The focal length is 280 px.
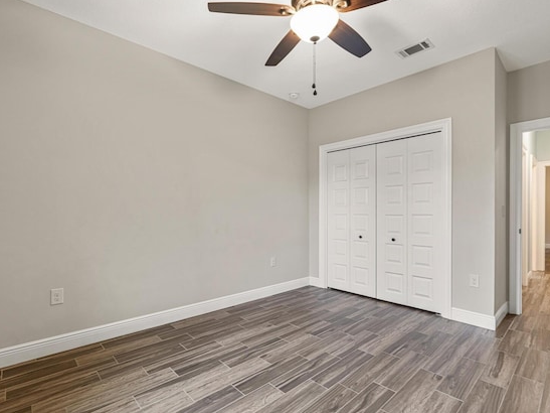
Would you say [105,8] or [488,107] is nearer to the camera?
[105,8]

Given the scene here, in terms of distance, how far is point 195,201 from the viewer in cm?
335

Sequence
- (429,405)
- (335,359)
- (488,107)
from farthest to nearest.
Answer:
(488,107)
(335,359)
(429,405)

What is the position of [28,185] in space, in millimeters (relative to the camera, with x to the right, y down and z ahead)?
(-2014, -165, 2375)

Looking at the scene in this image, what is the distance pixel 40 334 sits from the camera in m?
2.38

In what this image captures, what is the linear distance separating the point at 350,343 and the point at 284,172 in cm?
258

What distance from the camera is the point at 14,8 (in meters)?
2.35

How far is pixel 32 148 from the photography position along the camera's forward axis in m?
2.40

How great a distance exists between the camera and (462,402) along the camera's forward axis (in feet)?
5.71

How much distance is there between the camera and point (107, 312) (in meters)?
2.70

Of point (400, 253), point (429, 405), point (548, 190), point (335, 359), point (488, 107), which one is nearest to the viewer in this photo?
point (429, 405)

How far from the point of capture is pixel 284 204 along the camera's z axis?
4.33 m

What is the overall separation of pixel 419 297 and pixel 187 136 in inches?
132

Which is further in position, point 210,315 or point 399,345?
point 210,315

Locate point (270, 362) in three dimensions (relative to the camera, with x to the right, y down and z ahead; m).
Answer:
(-0.03, 1.26, 2.27)

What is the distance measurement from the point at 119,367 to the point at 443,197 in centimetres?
355

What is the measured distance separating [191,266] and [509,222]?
375 cm

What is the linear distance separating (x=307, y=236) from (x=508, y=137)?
2.90 metres

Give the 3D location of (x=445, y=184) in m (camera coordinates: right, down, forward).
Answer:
(1.93, -0.24, 3.18)

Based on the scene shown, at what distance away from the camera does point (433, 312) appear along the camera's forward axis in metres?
3.27

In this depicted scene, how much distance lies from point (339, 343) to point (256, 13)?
2.73 meters

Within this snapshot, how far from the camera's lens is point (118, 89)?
2.84 m

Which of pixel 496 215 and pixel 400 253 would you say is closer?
pixel 496 215
